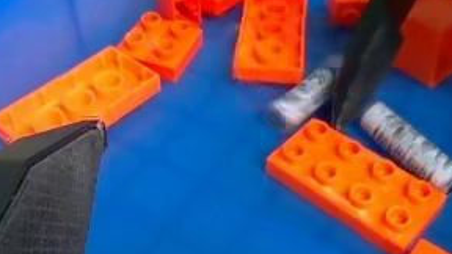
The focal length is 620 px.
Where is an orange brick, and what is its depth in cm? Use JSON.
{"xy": [320, 163], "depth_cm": 22.6}
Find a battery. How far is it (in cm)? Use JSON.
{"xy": [394, 135], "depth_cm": 23.9}
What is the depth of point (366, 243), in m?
0.216
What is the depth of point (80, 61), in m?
0.268
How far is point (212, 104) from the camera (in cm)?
26.3
